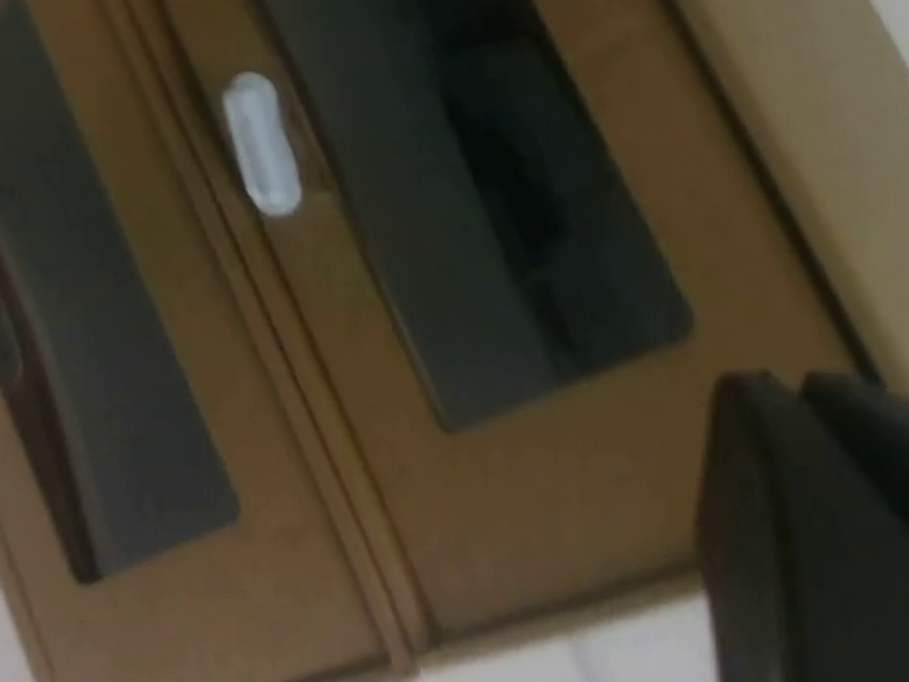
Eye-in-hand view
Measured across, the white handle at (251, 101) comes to 15 millimetres.
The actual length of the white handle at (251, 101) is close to 42 millimetres.
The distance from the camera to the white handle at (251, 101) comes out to 322 millimetres.
